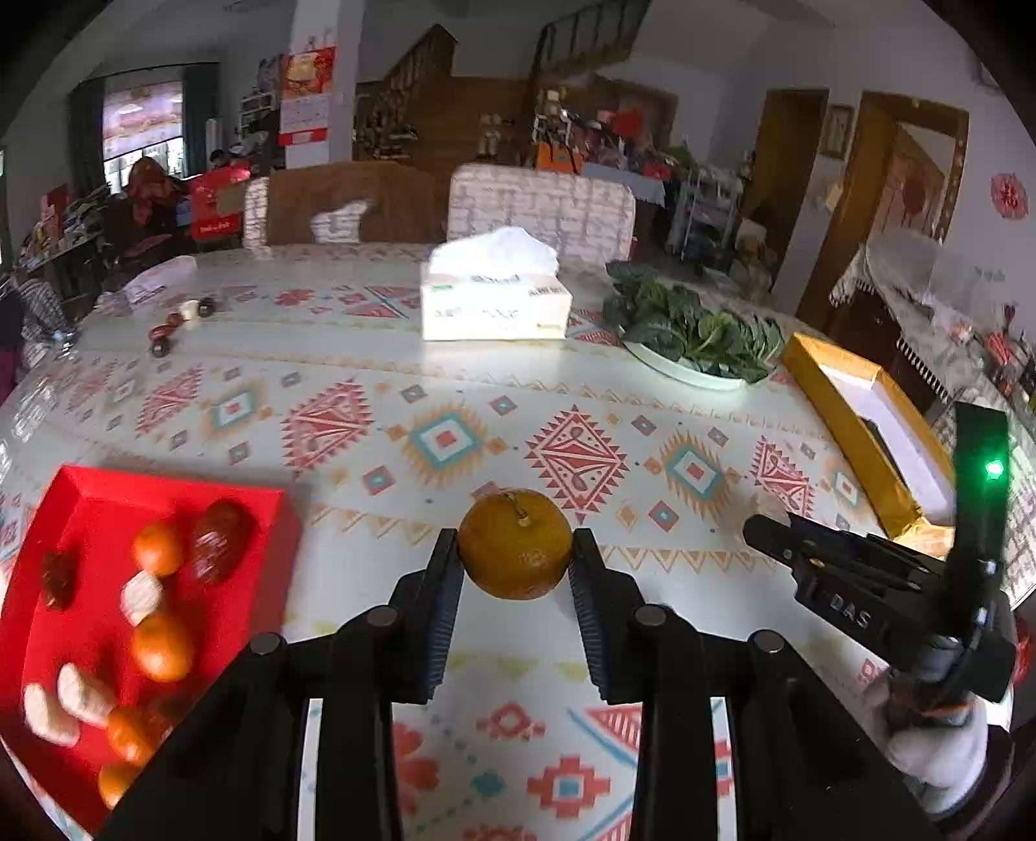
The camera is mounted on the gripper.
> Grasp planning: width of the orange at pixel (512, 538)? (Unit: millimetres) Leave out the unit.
32
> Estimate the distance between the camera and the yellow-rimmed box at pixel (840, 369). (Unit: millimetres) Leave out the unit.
452
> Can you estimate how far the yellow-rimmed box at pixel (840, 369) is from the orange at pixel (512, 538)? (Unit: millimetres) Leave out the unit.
618
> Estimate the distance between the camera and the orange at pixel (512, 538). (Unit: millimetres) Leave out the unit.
103
